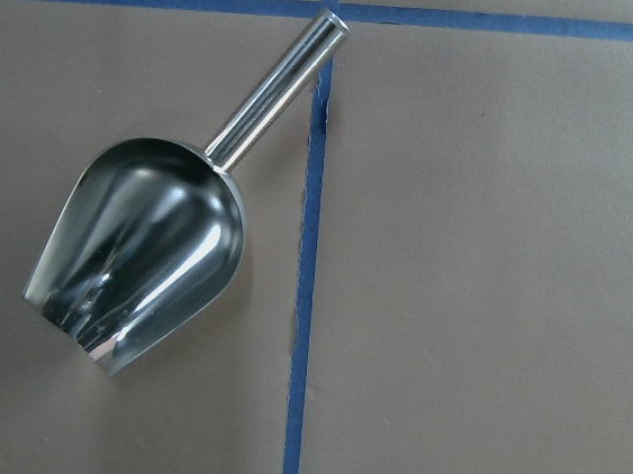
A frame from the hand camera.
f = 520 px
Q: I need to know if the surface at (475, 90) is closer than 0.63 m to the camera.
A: Yes.
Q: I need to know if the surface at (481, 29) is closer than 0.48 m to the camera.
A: Yes.
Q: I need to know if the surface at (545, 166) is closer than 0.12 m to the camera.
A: No.
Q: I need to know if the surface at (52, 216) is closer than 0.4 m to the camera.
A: Yes.
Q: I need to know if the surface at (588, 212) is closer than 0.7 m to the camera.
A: Yes.
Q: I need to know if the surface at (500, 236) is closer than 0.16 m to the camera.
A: No.
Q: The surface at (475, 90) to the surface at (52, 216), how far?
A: About 0.265 m, straight-line.
